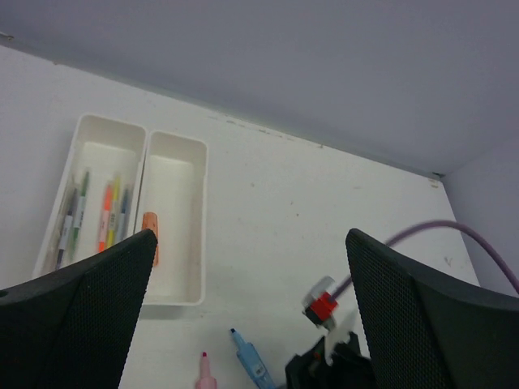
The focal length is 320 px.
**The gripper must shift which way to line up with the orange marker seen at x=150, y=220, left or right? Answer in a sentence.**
From the hand's current position, the orange marker seen at x=150, y=220 is to the left.

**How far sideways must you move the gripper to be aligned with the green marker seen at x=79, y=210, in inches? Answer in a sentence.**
Relative to the jaws, the side-to-side position of the green marker seen at x=79, y=210 is 9.9 in left.

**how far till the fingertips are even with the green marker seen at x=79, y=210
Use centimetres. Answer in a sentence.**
The green marker seen at x=79, y=210 lies ahead of the gripper tips, along the gripper axis, by 20.3 cm.

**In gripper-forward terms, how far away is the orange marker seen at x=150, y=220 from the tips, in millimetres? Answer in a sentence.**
Looking down the gripper's axis, the fingertips are behind the orange marker seen at x=150, y=220 by 213 mm.

